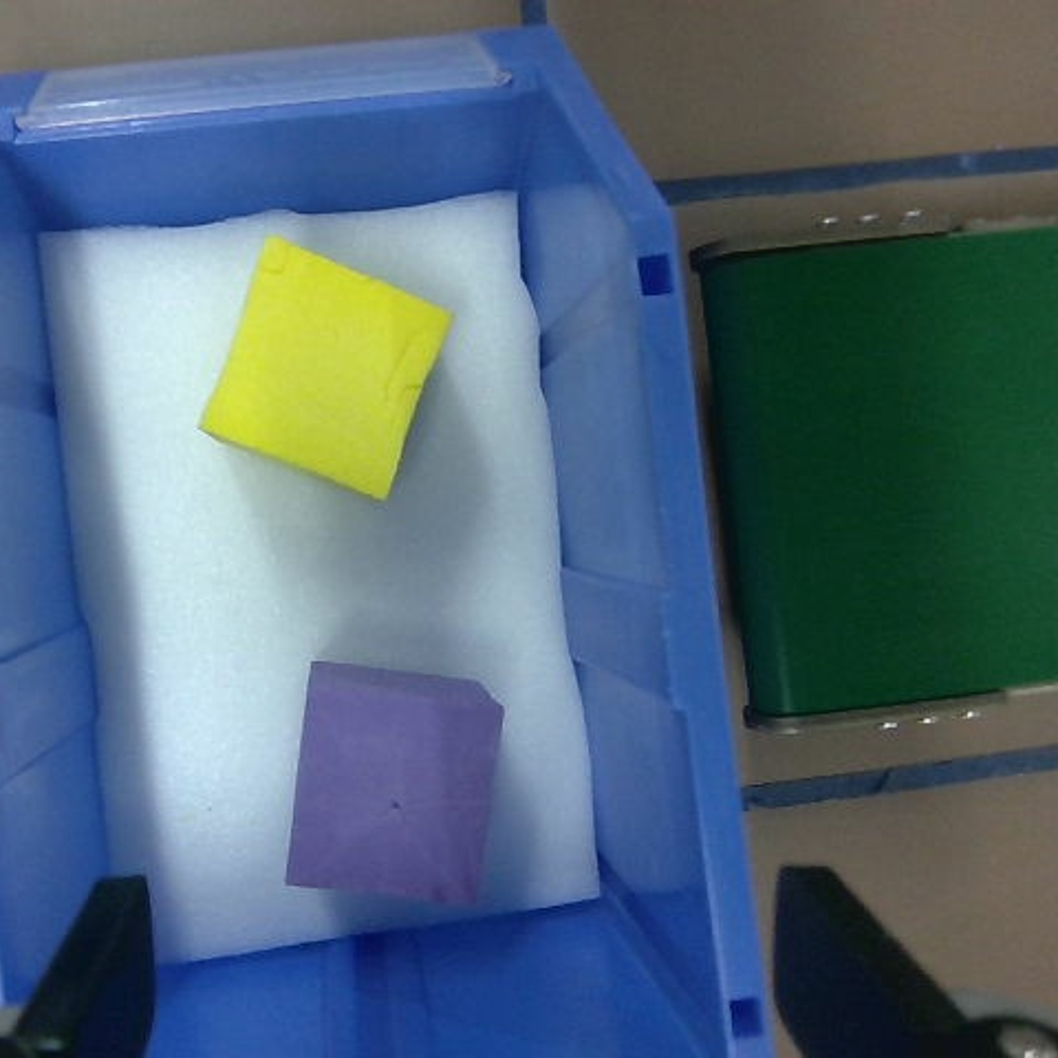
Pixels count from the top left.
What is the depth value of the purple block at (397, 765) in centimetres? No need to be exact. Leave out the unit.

30

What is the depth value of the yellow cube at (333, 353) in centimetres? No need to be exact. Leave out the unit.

30

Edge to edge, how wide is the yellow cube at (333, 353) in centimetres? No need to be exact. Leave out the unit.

6

